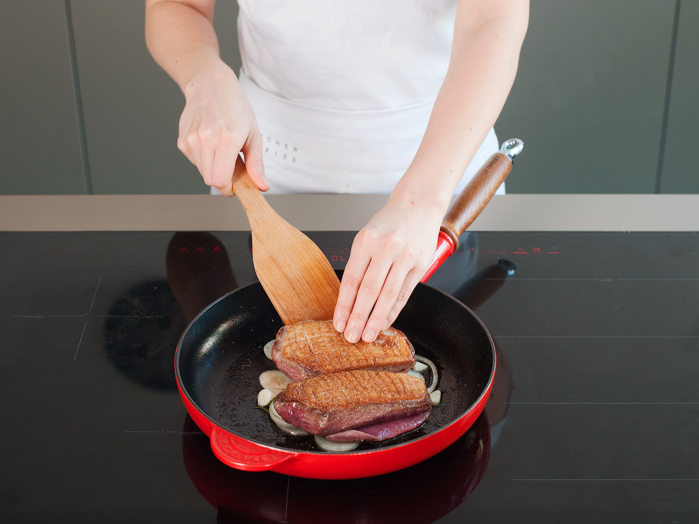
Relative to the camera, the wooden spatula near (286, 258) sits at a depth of 71.5 cm.
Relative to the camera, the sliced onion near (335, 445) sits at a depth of 60.4 cm.
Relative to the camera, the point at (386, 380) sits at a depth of 63.6 cm.
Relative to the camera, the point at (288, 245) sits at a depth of 71.7 cm.
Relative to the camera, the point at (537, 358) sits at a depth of 69.5 cm.
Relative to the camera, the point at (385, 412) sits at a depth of 61.5 cm.
